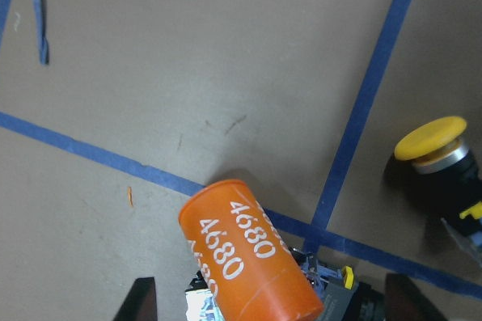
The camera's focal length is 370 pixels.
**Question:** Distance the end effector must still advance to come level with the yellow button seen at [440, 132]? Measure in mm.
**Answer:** 39 millimeters

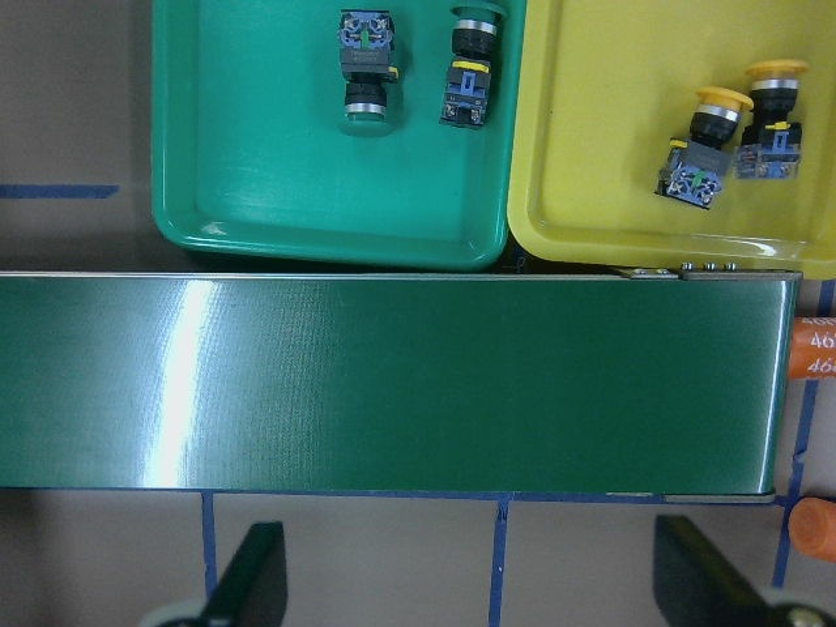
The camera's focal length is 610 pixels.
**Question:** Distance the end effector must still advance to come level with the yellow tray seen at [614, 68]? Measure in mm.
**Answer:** 297 millimeters

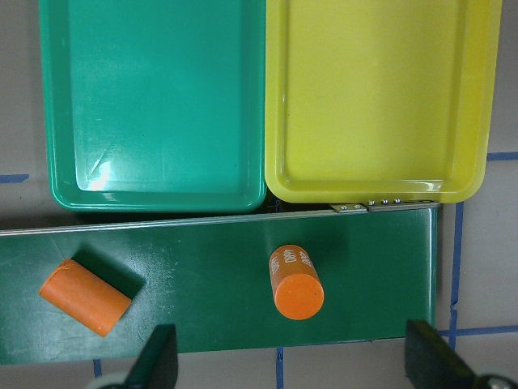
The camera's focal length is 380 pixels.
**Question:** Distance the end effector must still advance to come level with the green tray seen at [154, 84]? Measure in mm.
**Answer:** 303 millimeters

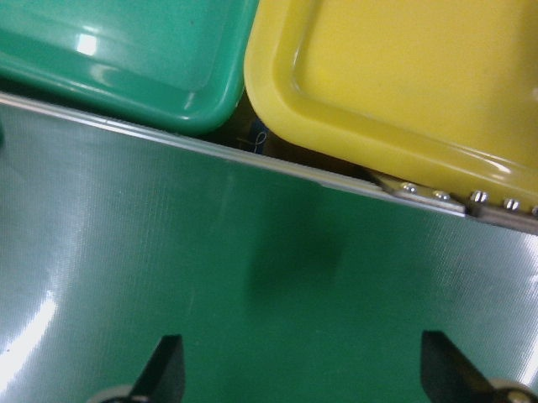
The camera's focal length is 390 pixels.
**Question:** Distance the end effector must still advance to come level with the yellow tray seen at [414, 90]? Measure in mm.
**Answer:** 71 millimeters

